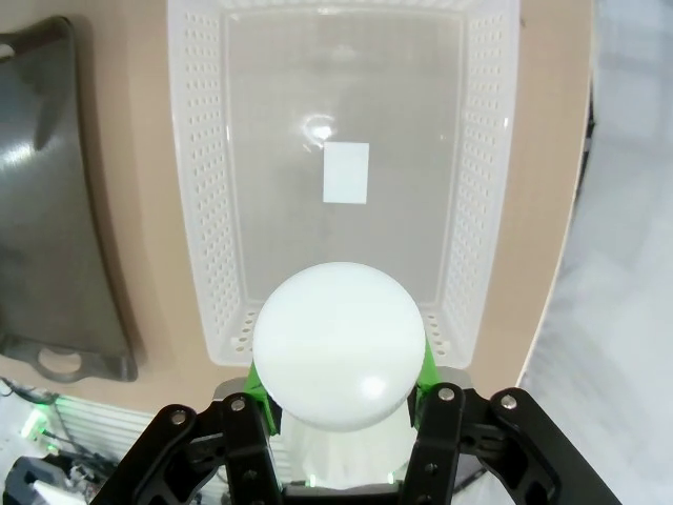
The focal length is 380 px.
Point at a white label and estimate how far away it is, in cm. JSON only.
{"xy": [347, 173], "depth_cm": 30.0}
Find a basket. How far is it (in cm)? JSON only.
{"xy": [206, 210], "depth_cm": 26.1}
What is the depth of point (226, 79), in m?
0.265
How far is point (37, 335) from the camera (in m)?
0.389
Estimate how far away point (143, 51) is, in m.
0.254
